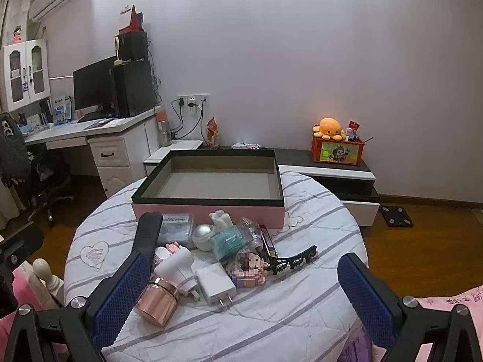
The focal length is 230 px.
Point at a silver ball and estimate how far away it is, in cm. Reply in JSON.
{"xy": [203, 233], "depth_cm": 34.6}
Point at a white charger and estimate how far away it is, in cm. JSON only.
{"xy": [217, 284], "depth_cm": 27.7}
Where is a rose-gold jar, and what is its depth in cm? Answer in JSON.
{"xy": [157, 300], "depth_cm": 23.5}
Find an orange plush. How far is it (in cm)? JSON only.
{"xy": [330, 129], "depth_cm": 128.1}
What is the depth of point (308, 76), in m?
1.320
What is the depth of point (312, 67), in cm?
128.0
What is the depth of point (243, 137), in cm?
161.5
